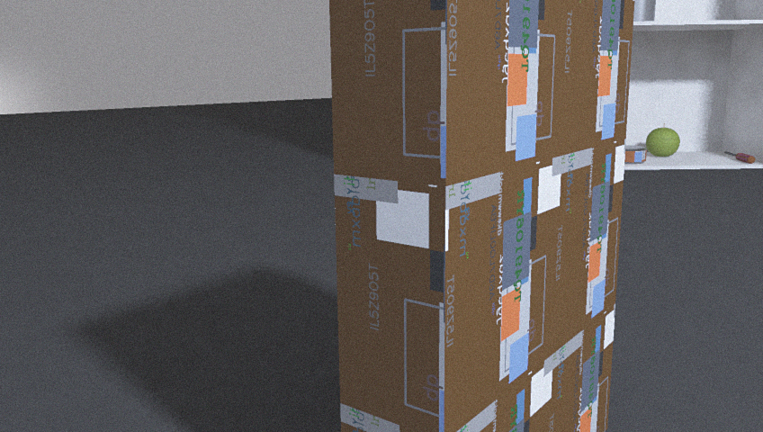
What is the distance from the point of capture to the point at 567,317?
35.3 cm

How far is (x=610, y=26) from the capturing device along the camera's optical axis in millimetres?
352

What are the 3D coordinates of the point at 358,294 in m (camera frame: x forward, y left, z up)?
(0.277, 0.009, -0.032)

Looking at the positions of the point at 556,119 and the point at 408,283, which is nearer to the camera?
the point at 408,283

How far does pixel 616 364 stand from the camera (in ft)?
1.730

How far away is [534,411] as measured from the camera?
0.332m

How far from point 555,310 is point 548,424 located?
0.061 m

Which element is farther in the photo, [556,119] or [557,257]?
[557,257]

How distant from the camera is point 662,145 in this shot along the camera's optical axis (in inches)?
63.76

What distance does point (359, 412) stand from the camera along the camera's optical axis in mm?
289

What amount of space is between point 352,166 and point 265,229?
0.737m

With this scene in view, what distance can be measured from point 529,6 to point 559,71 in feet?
0.137

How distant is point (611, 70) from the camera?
0.361 m

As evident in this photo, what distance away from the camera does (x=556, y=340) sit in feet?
1.130

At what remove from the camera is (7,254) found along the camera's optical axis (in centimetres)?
87.2

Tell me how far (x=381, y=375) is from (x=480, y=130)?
107mm

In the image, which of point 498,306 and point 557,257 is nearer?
point 498,306

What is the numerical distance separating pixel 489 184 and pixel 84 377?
0.390 m

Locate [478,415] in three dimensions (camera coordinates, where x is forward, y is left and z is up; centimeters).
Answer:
(28.4, -4.1, -8.4)

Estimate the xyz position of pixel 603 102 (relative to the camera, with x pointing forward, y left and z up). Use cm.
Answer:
(35.7, -11.7, 6.0)

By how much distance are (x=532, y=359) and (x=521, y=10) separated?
0.525ft

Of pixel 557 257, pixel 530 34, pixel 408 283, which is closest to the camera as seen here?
pixel 408 283

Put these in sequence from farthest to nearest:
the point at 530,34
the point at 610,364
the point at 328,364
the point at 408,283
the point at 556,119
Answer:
1. the point at 328,364
2. the point at 610,364
3. the point at 556,119
4. the point at 530,34
5. the point at 408,283
